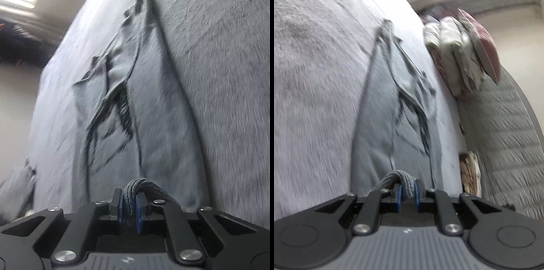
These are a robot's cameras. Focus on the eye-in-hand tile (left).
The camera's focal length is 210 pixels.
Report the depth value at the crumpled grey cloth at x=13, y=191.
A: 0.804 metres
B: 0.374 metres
A
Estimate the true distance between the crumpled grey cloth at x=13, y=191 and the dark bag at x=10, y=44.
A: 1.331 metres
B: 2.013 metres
B
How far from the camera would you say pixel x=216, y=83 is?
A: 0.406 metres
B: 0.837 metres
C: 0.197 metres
C
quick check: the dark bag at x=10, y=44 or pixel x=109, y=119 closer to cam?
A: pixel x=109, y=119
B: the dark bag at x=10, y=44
A
